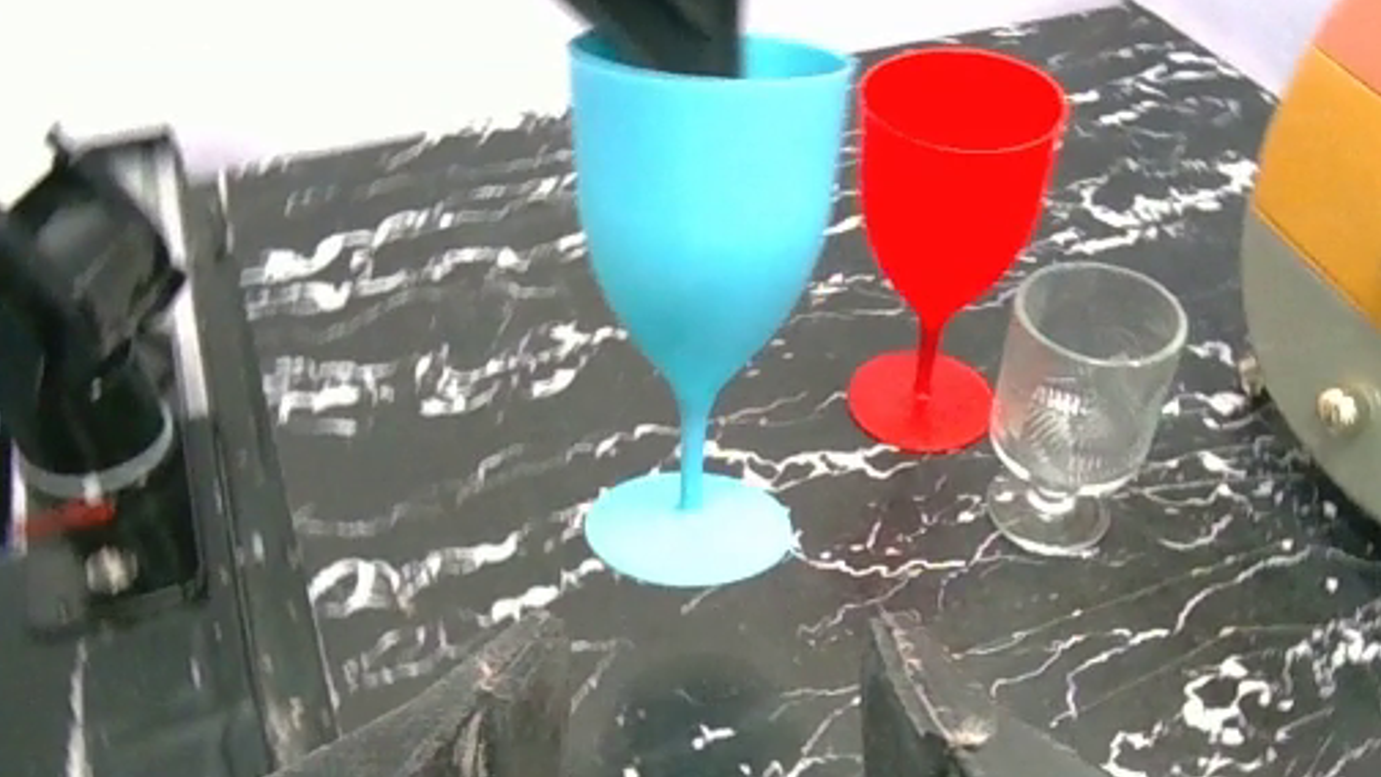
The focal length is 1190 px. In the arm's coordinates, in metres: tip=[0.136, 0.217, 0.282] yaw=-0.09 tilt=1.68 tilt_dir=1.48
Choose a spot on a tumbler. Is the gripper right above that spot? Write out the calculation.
Tumbler: at (1081, 392)
Spot straight below the gripper: below the picture
Error right in the picture ≈ 0.134 m
Error up in the picture ≈ 0.262 m
Picture right, in the arm's axes = (cos(yaw), sin(yaw)) = (cos(-0.09), sin(-0.09)) = (0.996, -0.090)
Picture up, in the arm's axes = (-sin(yaw), cos(yaw)) = (0.090, 0.996)
Move = error right × picture right + error up × picture up = 0.134 × (0.996, -0.090) + 0.262 × (0.090, 0.996) = (0.157, 0.249) m
Goal = tip + move = (0.136, 0.217) + (0.157, 0.249) = (0.293, 0.466) m
Distance to move = √(0.157² + 0.249²) = 0.294 m
Lined up (within 0.02 m)? 0.294 ≥ 0.02, so no
